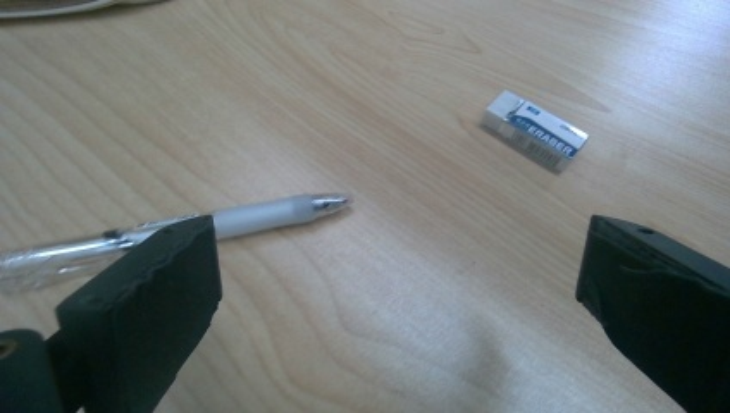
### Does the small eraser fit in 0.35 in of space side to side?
No

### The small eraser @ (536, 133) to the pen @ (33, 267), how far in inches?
About 8.2 in

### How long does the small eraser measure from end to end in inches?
About 1.7 in

